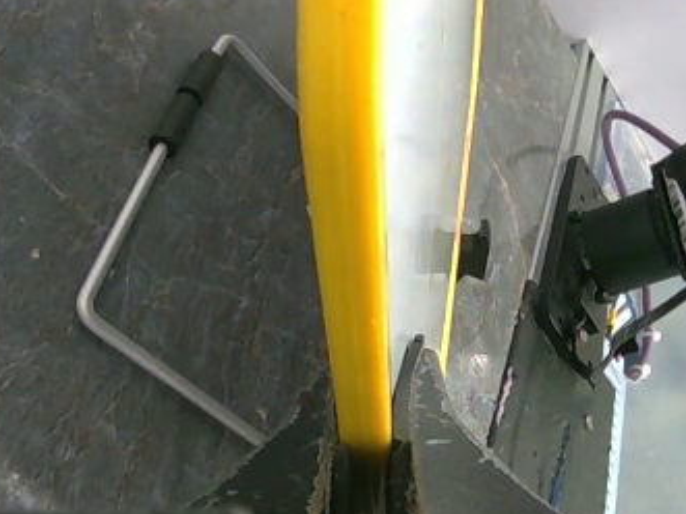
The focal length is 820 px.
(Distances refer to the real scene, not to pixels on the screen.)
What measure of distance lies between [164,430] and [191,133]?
114 millimetres

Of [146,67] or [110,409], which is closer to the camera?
[110,409]

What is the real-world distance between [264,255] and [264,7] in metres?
0.13

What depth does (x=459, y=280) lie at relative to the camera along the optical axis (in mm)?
428

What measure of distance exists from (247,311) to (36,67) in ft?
0.36

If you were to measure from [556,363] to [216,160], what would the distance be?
10.62 inches

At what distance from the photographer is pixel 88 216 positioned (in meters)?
0.26

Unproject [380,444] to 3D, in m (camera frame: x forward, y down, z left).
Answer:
(0.101, 0.023, -0.005)

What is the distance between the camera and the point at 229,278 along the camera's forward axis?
0.983 ft

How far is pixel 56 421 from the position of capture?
9.03 inches

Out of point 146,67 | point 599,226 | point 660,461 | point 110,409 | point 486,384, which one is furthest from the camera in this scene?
point 660,461

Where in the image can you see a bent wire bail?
(125, 222)

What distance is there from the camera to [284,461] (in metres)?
0.10

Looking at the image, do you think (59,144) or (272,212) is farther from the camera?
(272,212)

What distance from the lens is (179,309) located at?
0.28 m

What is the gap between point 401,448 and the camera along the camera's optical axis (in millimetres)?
102

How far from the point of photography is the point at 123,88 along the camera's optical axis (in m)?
0.29

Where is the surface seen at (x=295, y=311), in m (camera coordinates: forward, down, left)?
(0.322, 0.022, 0.019)
